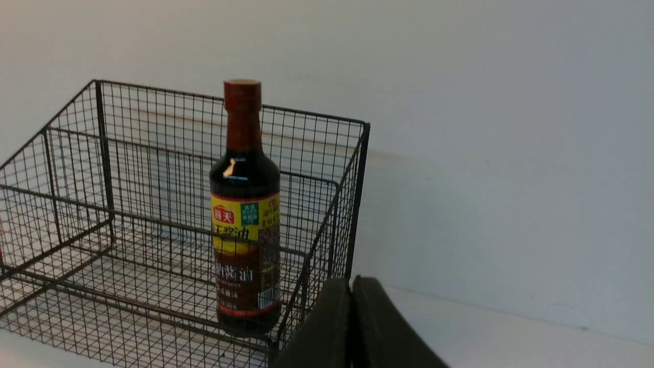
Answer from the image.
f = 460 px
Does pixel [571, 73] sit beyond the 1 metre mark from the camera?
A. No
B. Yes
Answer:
A. No
